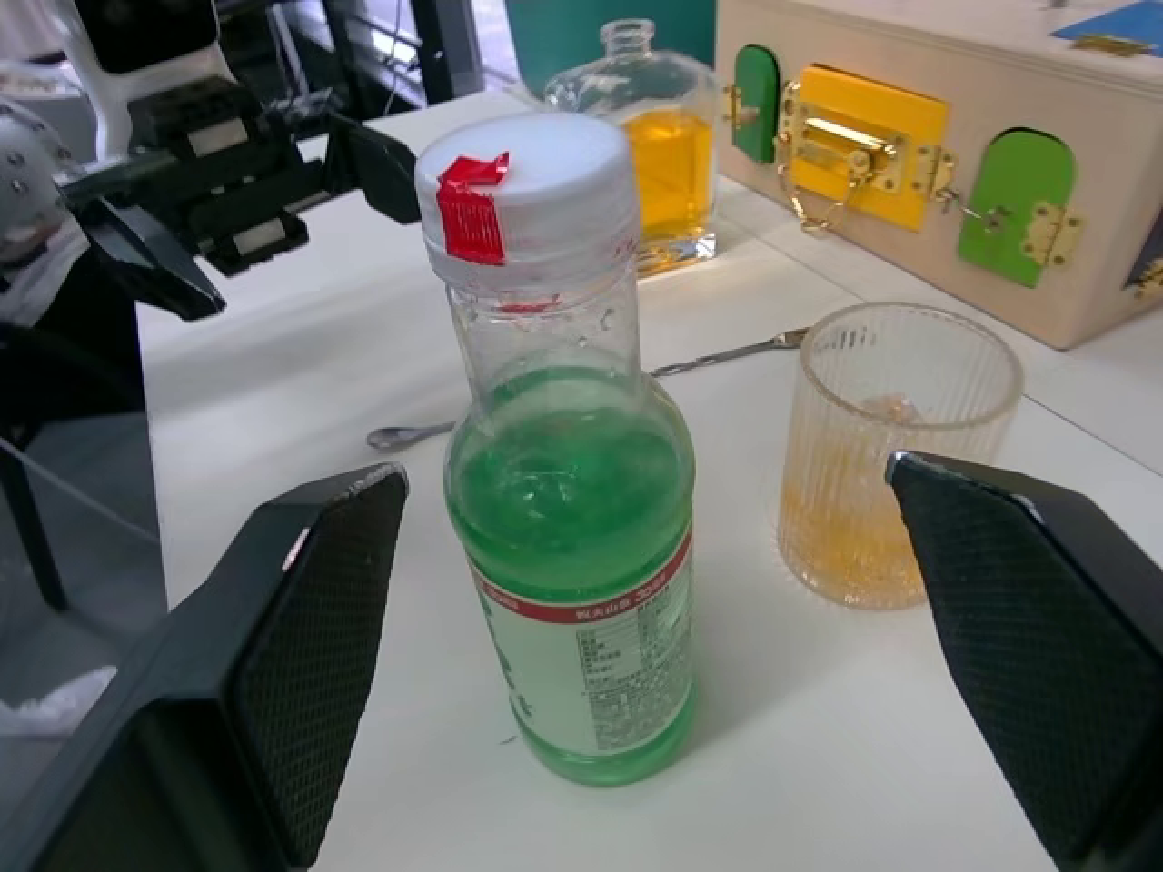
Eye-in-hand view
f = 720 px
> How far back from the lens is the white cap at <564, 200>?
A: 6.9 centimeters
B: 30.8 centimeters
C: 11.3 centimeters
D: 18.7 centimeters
C
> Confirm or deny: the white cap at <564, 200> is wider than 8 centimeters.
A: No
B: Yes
A
